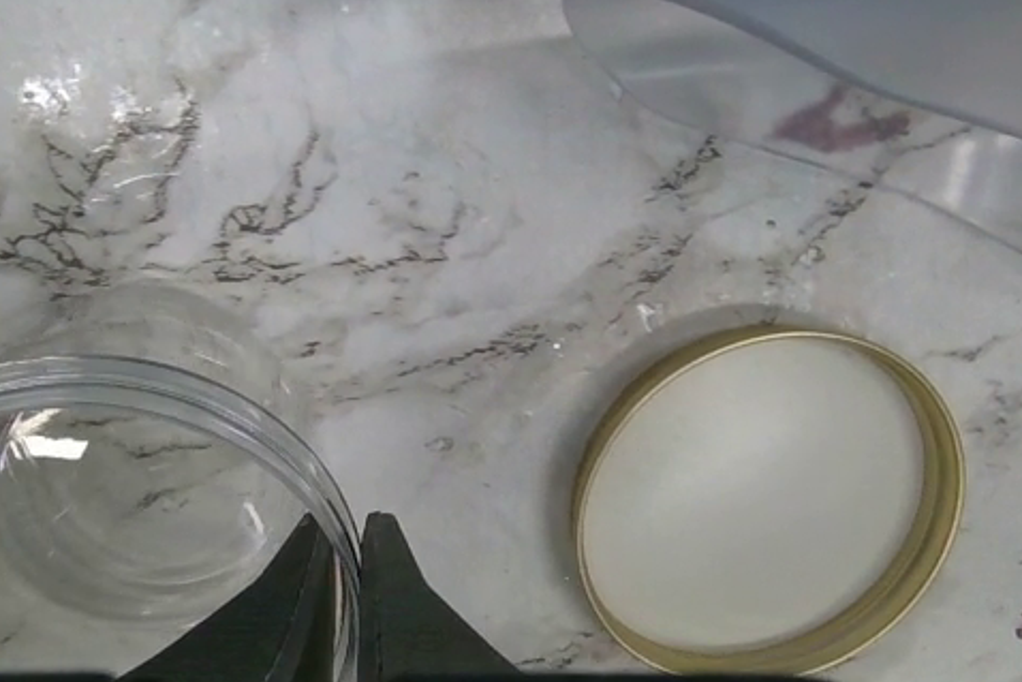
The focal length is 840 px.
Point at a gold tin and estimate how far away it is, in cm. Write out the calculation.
Location: (826, 644)
Edge pixels: (574, 500), (963, 500)
Size in the image = 963 − 574 = 389 px
Actual size ≈ 9.0 cm
Depth = focal length × actual size / size in the image = 840 × 9.0 / 389 = 19.4 cm
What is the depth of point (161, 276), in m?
0.17
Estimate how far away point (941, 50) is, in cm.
10.4
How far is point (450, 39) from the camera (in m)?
0.16
